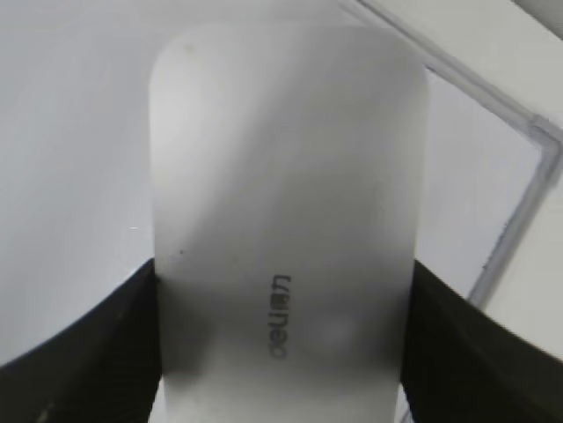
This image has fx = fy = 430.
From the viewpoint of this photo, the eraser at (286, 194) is 9.8 cm away.
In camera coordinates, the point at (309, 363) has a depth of 10.8 cm.
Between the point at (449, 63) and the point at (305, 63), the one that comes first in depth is the point at (305, 63).
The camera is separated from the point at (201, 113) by 9.4 cm.
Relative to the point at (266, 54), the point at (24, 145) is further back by 21.6 cm.
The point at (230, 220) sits 9.9 cm from the camera.
